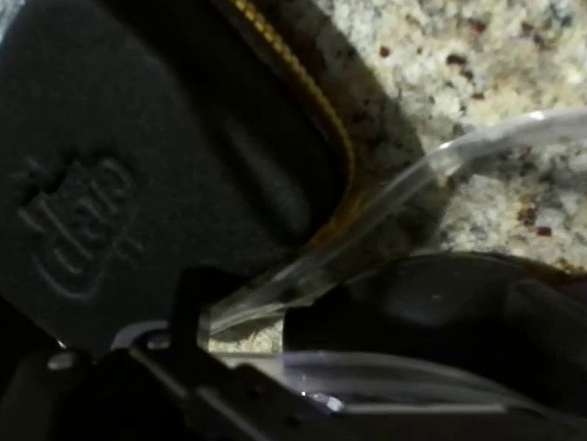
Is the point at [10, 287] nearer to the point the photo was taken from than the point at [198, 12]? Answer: No
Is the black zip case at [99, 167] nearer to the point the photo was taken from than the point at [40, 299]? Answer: Yes
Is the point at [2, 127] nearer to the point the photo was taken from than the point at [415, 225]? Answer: Yes
